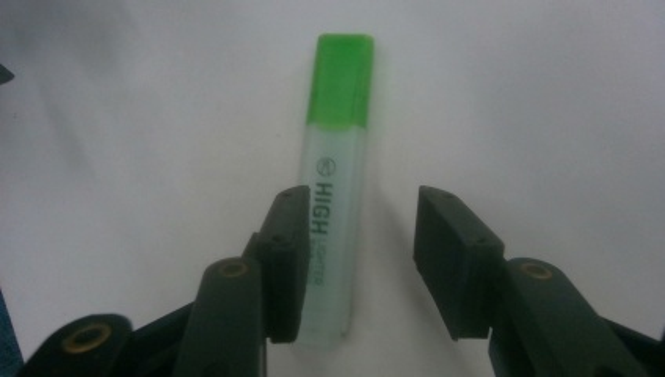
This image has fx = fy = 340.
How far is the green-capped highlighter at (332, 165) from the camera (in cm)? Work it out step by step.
Physical span ~ 12.0 cm
Endpoints: (317, 345), (343, 35)
Span in the image = sqrt((343 - 317)**2 + (345 - 35)**2) = 311 px
Depth = focal length * physical span / span in the image = 340 * 12.0 / 311 = 13.1 cm
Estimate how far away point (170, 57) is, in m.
0.167
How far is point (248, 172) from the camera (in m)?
0.153
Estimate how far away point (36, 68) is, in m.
0.178
